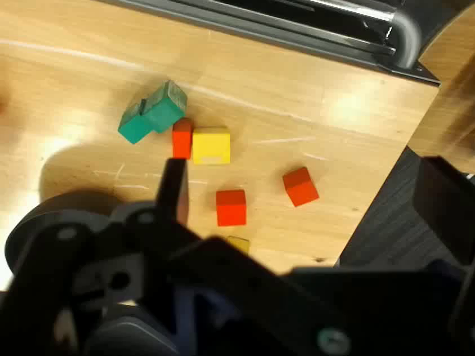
the green block at (165, 107) measured width: 0.048 m
the yellow block at (210, 137) range from camera: 0.443 m
width across the red block at (230, 197): 0.035 m
shallower of the red block at (230, 197) and the green block at (165, 107): the green block
the yellow block at (210, 137) physical width: 0.041 m
